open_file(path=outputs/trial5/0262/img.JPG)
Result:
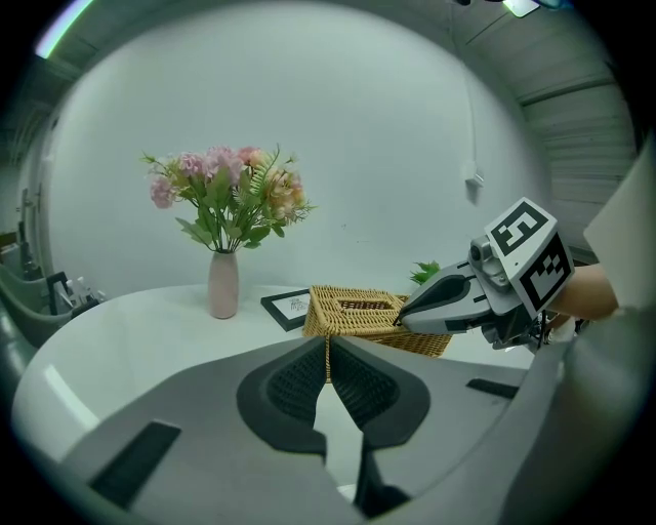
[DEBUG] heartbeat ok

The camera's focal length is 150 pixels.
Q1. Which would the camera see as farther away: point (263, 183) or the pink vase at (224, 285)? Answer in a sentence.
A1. From the camera's viewpoint, the farther of point (263, 183) and the pink vase at (224, 285) is the pink vase at (224, 285).

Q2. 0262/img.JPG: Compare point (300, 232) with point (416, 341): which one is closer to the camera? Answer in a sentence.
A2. Of point (300, 232) and point (416, 341), nearest the camera position is point (416, 341).

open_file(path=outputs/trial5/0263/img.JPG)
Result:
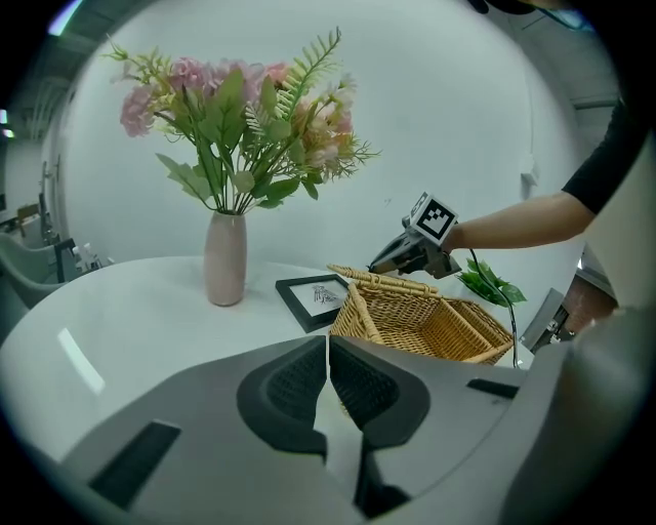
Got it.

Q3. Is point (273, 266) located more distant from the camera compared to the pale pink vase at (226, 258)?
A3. Yep.

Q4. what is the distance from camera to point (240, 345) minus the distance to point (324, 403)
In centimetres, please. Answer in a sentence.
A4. The depth of point (240, 345) exceeds that of point (324, 403) by 3.3 cm.

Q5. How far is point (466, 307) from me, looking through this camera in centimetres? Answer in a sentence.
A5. The depth of point (466, 307) is 23.3 cm.

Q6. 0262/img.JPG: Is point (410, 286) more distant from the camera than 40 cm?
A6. Yep.

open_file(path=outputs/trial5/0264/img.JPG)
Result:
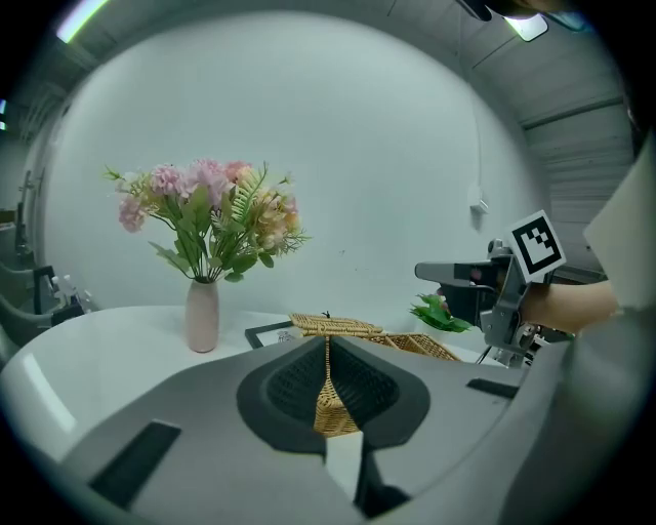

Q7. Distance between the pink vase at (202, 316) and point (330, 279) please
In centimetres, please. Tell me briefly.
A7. Straight-line distance, the pink vase at (202, 316) to point (330, 279): 33.2 cm.

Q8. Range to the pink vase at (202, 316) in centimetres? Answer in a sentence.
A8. In this image, the depth of the pink vase at (202, 316) is roughly 20.3 cm.

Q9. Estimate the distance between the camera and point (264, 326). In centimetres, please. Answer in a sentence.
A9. The range from the camera to point (264, 326) is 33.9 cm.

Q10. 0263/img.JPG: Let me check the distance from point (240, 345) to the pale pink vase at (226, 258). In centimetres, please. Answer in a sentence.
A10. The distance of point (240, 345) from the pale pink vase at (226, 258) is about 10.9 cm.

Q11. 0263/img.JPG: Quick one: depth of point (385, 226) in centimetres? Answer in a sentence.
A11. The camera sees point (385, 226) at a depth of 38.1 cm.

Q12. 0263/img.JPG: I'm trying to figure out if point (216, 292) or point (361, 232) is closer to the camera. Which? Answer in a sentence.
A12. Measured from the camera, the closer of point (216, 292) and point (361, 232) is point (216, 292).

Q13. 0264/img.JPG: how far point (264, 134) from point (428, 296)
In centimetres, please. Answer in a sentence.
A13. A string stretched from point (264, 134) to point (428, 296) would measure 70.5 cm.

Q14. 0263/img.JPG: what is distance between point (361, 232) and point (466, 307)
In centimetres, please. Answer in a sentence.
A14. The vector from point (361, 232) to point (466, 307) has a length of 28.8 cm.

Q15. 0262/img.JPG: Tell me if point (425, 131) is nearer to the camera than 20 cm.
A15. Nope.

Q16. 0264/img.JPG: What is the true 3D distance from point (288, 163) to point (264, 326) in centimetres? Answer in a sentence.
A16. The distance from point (288, 163) to point (264, 326) is 43.9 cm.

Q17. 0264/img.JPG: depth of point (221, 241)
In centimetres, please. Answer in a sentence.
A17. From where the picture was taken, point (221, 241) is about 19.1 cm away.

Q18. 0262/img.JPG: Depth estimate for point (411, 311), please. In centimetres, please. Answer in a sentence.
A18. The camera sees point (411, 311) at a depth of 17.6 cm.

